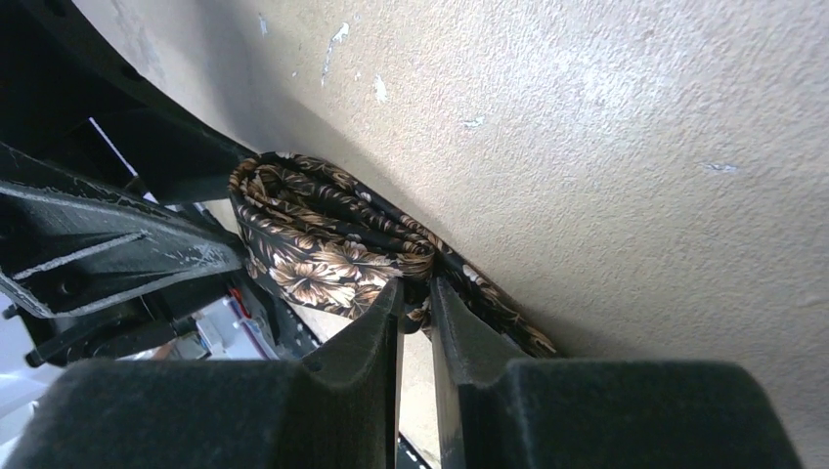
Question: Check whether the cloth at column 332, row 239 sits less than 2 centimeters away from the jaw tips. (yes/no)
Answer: No

